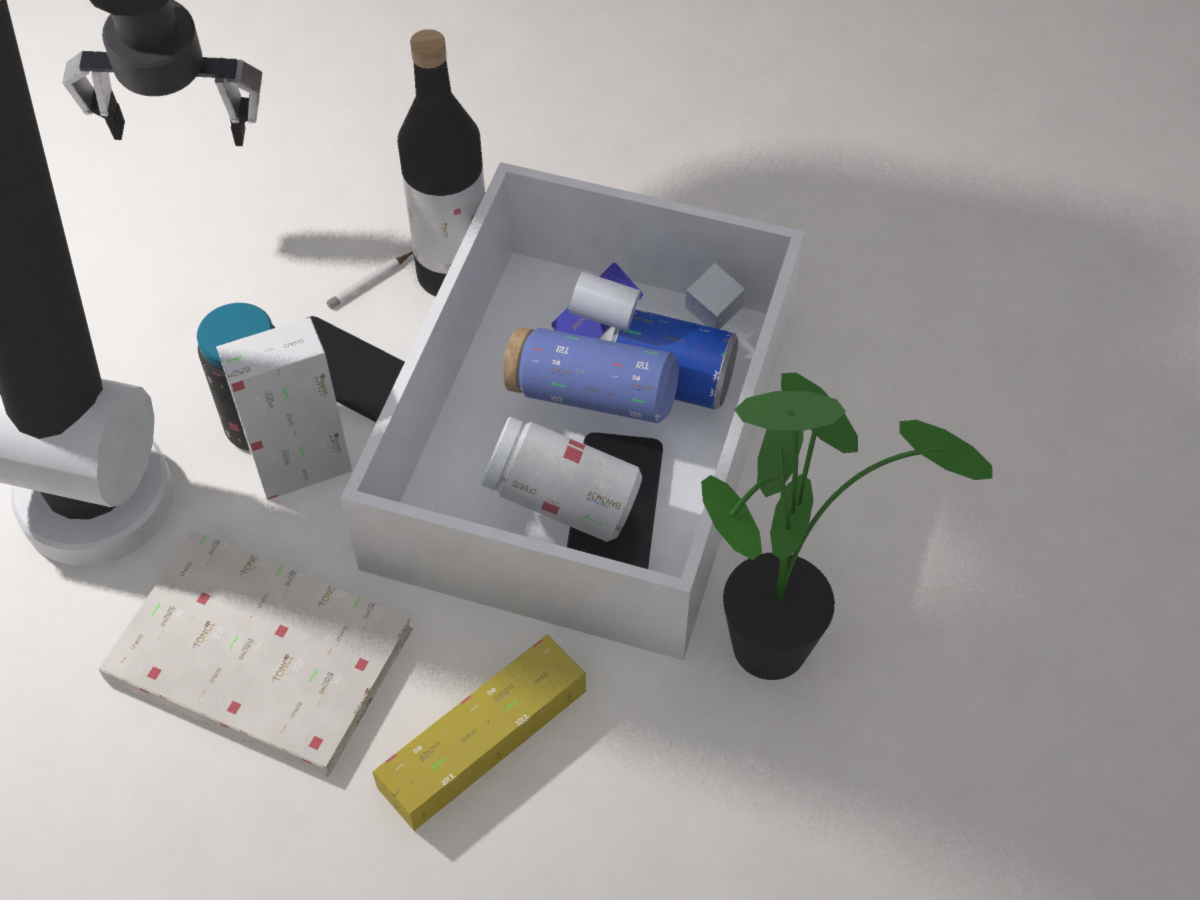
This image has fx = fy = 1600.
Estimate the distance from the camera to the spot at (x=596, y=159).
approximately 5.6 ft

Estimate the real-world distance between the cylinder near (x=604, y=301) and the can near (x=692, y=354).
approximately 0.3 ft

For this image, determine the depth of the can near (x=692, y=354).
approximately 4.8 ft

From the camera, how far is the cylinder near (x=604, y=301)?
approximately 4.8 ft

